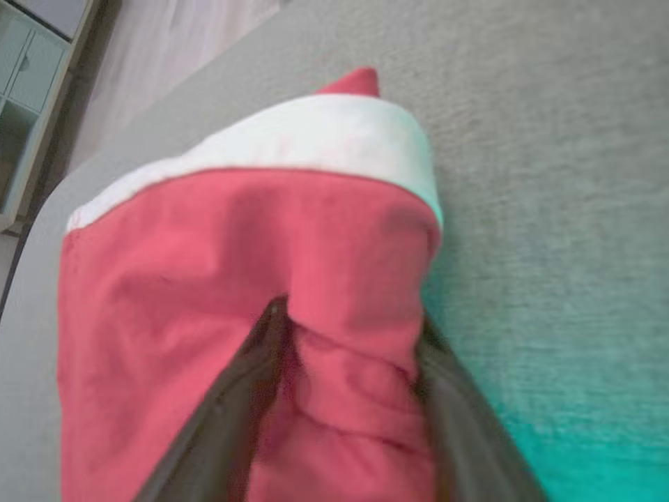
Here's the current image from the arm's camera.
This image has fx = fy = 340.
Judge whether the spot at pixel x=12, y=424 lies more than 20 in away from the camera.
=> No.
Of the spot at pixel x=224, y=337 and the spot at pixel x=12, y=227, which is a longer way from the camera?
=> The spot at pixel x=12, y=227.
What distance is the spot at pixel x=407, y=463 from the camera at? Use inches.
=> Around 2.9 in.
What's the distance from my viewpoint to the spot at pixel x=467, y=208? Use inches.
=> Around 3.9 in.
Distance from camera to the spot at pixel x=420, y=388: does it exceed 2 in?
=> Yes.
